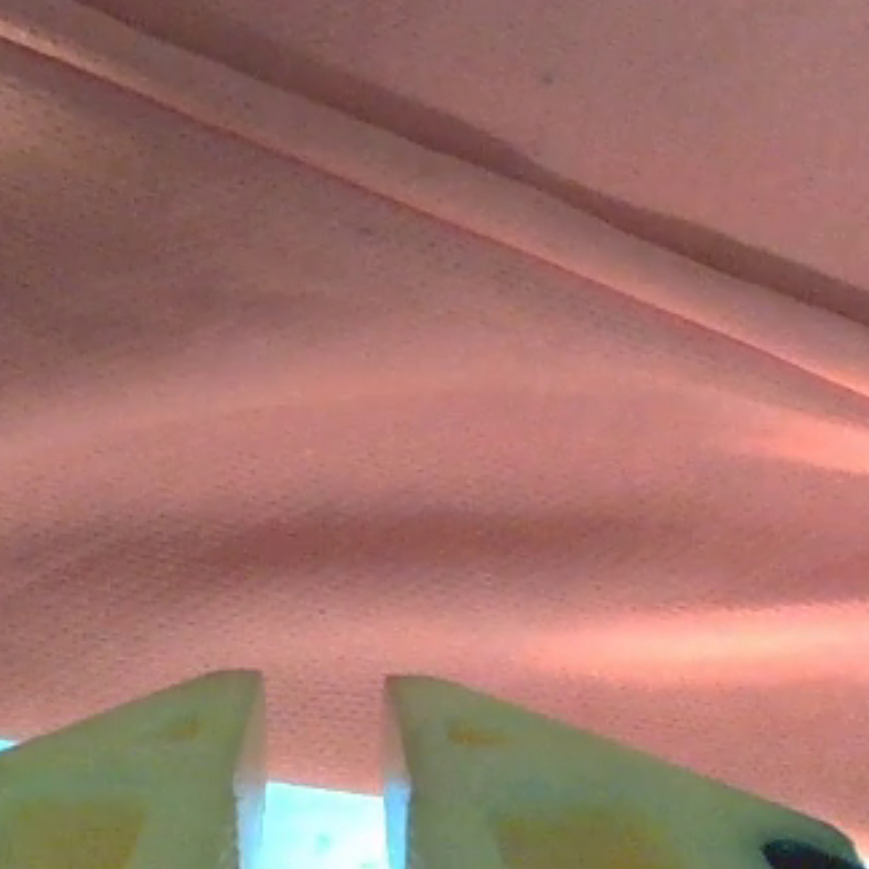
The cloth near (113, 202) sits 68 mm from the gripper's fingertips.
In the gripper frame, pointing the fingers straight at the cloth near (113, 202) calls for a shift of 26 mm to the left and 30 mm up.
